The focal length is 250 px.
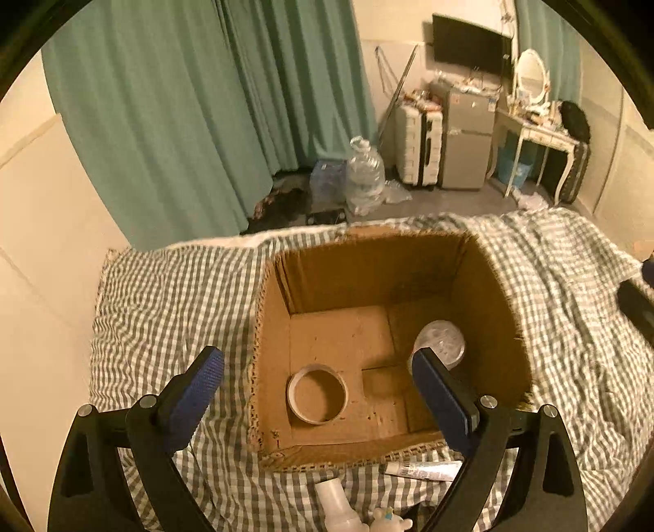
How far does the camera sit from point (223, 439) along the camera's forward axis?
11.46 inches

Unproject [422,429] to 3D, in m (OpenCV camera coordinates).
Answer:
(0.132, 0.210, 0.276)

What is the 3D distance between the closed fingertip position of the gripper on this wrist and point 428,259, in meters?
0.241

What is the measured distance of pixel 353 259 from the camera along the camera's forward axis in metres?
0.324

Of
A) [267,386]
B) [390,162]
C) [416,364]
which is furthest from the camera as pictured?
[390,162]

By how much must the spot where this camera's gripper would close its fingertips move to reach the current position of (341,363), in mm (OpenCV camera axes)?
(26, 97, 224)

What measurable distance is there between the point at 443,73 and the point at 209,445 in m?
2.386

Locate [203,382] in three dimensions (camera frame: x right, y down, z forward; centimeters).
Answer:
(-4.8, 4.3, 8.5)

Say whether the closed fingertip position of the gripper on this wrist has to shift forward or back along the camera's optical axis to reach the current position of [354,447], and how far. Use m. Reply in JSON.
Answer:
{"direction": "forward", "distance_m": 0.116}

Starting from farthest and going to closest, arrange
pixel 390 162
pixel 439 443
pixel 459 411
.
1. pixel 390 162
2. pixel 439 443
3. pixel 459 411

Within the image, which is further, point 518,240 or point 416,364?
point 518,240

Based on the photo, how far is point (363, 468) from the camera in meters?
0.258

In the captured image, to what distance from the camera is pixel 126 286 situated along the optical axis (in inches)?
18.53

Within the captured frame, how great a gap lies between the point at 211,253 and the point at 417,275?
454mm

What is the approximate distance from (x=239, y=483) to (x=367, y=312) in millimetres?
334

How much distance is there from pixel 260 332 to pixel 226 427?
7.80 inches

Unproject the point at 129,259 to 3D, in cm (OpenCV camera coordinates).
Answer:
(-53.2, -4.0, 53.5)

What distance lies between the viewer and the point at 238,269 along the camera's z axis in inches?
19.89

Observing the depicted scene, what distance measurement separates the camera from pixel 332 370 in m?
0.333

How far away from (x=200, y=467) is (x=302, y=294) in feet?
1.060

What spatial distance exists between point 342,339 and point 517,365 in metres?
0.254

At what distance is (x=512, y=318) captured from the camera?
219mm

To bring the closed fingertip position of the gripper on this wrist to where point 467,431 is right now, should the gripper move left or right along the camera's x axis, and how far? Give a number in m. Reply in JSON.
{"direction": "right", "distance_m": 0.045}

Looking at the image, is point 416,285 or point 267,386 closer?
point 267,386

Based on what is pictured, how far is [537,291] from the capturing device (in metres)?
0.352

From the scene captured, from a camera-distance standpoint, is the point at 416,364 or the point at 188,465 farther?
the point at 188,465

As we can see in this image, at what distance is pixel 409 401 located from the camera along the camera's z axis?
0.304 m
